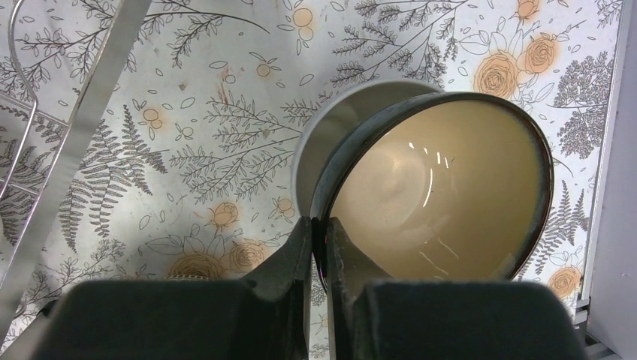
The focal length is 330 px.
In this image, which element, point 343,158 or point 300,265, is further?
point 343,158

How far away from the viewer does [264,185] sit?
23.9 centimetres

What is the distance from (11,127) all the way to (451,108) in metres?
0.252

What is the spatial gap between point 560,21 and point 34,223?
0.367m

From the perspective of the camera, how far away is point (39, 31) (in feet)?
0.602

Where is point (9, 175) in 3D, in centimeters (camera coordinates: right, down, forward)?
(-19.3, -0.5, 19.9)

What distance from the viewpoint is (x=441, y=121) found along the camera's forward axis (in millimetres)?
160

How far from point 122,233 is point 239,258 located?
84 mm

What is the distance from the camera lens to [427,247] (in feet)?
0.613

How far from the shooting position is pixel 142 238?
0.761ft

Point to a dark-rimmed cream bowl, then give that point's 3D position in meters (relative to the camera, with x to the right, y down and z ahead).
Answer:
(444,188), at (0.069, 0.003, 0.181)

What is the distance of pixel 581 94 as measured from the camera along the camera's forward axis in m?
0.274

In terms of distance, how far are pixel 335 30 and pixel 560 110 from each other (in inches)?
8.13

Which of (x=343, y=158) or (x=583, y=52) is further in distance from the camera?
(x=583, y=52)

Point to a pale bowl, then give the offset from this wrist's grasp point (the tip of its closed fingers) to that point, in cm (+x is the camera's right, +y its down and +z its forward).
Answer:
(331, 127), offset (0.8, -5.7, 7.7)

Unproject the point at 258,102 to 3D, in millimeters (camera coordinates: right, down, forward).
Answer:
(-43, -55, 221)

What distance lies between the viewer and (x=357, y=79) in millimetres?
230

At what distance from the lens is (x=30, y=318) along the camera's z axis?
0.232 m

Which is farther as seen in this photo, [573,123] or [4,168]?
[573,123]
